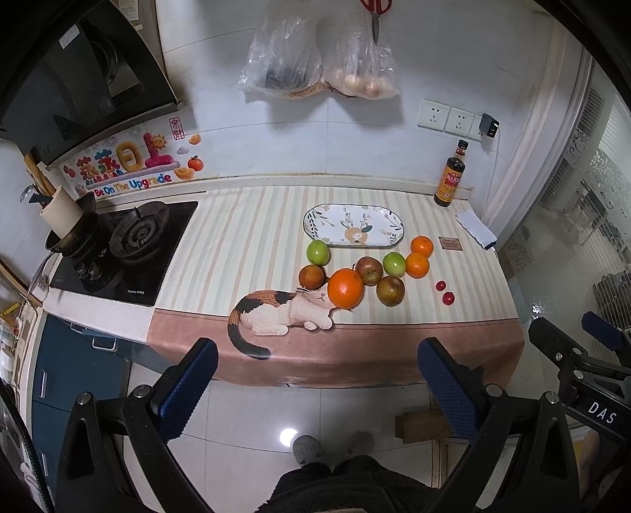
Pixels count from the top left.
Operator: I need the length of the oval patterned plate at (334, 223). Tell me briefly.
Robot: My estimate is 28.1 centimetres.
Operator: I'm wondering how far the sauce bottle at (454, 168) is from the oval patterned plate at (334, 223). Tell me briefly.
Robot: ~42.4 centimetres
